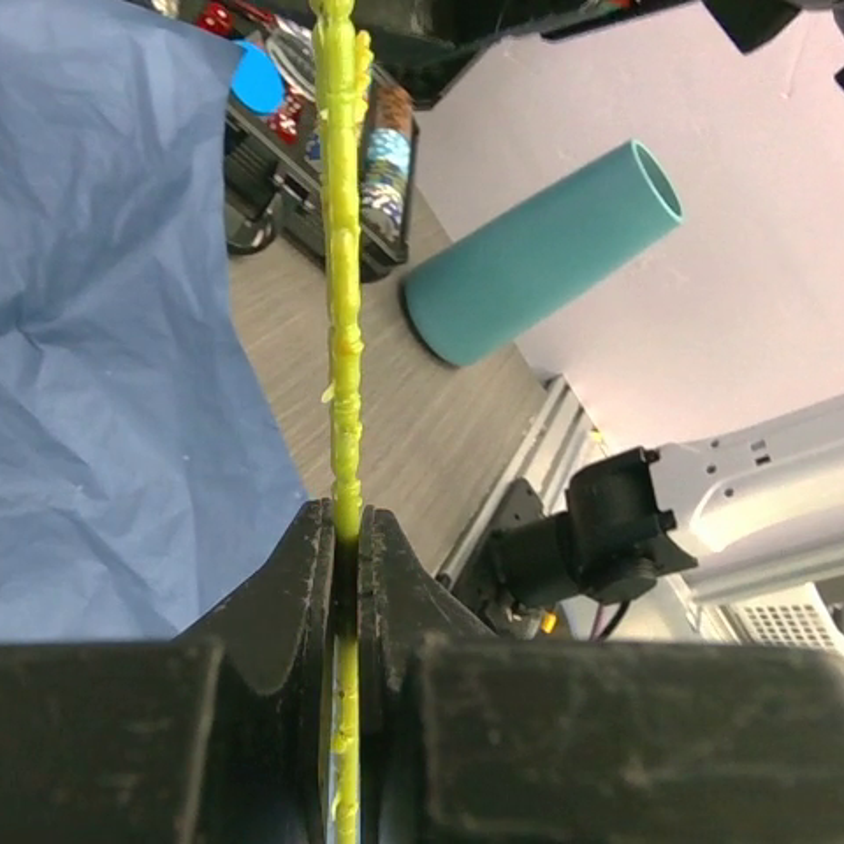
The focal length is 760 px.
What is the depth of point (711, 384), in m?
0.775
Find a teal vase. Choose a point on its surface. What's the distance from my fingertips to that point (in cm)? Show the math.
Where the fingertips would meet: at (339, 517), depth ≈ 14.9 cm
Teal vase: at (542, 255), depth ≈ 57.8 cm
Forward = object depth − fingertip depth = 57.8 − 14.9 = 42.9 cm
Right of the fingertips ≈ 14.6 cm
Down from the fingertips ≈ -14.6 cm
Straight-line distance = √(forward² + right² + down²) = √(42.9² + 14.6² + (-14.6)²) = 47.6 cm
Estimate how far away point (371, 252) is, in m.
0.562
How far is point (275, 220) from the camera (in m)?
0.511
